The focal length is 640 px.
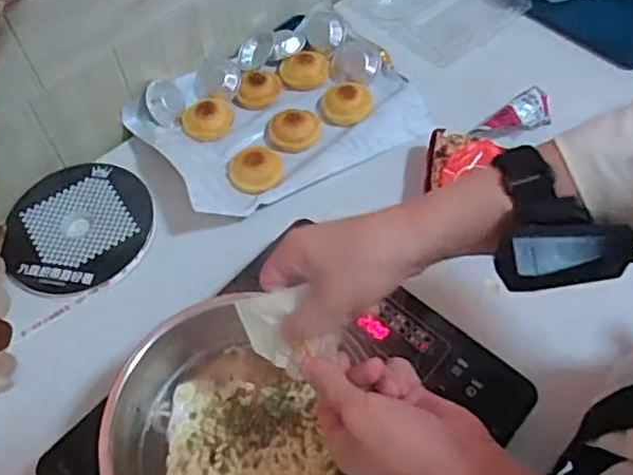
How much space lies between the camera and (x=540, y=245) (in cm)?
36.5

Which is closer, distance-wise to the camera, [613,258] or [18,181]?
[613,258]

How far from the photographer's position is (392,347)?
1.992 feet

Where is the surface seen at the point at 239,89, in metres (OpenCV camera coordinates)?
(-0.105, -0.200, 0.834)

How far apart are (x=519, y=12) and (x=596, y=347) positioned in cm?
48.4

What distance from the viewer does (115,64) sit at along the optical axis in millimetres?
748

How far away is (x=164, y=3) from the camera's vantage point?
29.21 inches

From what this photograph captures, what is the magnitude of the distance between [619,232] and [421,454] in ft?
0.54

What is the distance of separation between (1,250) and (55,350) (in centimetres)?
15.1

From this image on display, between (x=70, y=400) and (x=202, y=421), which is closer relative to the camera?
(x=202, y=421)

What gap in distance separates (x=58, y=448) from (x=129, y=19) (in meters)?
0.47

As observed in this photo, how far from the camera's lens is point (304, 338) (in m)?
0.44

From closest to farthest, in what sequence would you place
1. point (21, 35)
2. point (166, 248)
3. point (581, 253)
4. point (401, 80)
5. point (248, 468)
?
point (581, 253)
point (248, 468)
point (21, 35)
point (166, 248)
point (401, 80)

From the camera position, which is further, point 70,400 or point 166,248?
point 166,248

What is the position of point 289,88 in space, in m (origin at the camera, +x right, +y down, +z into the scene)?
(-0.038, -0.202, 0.842)

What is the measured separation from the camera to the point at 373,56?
850 millimetres

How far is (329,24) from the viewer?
85.0cm

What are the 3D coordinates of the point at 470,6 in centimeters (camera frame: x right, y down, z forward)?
(22.1, -33.6, 91.9)

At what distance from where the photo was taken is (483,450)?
0.37m

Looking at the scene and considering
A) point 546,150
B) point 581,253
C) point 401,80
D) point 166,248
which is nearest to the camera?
point 581,253

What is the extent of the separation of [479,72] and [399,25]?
0.431ft

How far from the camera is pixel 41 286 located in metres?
0.69

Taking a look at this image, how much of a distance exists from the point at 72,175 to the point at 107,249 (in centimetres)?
12.6
